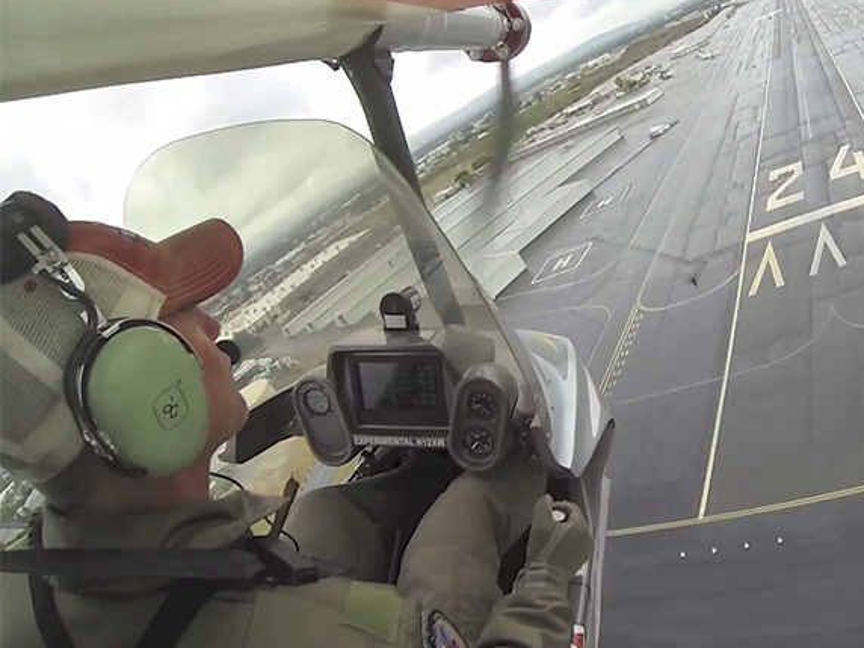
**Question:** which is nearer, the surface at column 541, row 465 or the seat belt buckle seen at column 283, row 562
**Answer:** The seat belt buckle seen at column 283, row 562.

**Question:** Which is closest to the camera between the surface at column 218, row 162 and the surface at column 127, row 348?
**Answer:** The surface at column 127, row 348.

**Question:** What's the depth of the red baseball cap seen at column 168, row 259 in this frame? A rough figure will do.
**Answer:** 4 feet.

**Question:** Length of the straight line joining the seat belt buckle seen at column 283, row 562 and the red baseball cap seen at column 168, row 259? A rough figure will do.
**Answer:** 1 foot.

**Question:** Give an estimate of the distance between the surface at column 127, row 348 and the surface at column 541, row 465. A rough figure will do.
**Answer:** 2 feet.

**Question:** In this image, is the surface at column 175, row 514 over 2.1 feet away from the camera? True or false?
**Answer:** True.

